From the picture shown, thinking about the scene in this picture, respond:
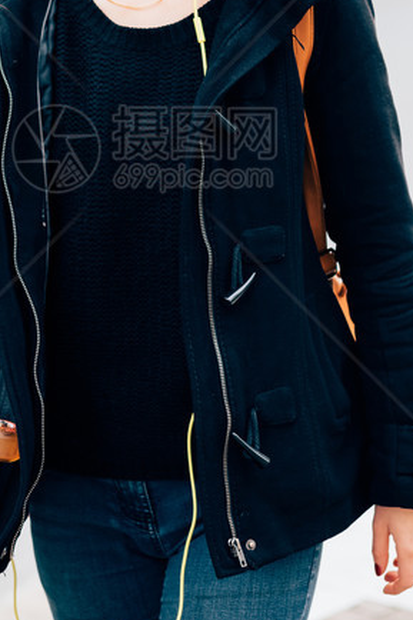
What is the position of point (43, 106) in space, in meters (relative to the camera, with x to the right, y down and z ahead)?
(-0.22, -0.28, 2.02)

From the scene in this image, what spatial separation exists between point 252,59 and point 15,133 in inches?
14.0

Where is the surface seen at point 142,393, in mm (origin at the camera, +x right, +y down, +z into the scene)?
(-87, 111, 2024)

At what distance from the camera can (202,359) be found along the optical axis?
76.2 inches

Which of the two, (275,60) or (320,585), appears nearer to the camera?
(275,60)

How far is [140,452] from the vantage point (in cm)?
204

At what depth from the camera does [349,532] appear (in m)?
4.35

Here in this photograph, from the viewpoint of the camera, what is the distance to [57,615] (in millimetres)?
2215

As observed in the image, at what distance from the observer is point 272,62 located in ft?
6.36

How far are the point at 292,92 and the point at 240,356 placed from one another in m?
0.35

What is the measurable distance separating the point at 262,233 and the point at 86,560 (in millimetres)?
550

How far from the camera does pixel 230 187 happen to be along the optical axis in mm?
1931

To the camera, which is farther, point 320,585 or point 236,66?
point 320,585

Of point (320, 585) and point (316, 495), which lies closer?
point (316, 495)

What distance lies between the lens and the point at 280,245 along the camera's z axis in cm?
196

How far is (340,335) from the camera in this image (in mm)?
2066

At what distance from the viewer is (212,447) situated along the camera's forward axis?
76.7 inches

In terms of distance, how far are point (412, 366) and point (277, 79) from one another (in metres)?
0.43

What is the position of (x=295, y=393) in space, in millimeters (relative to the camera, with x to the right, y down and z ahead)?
(115, 108, 1976)

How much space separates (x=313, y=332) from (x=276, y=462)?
18 cm

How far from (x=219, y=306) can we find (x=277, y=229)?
0.13 metres
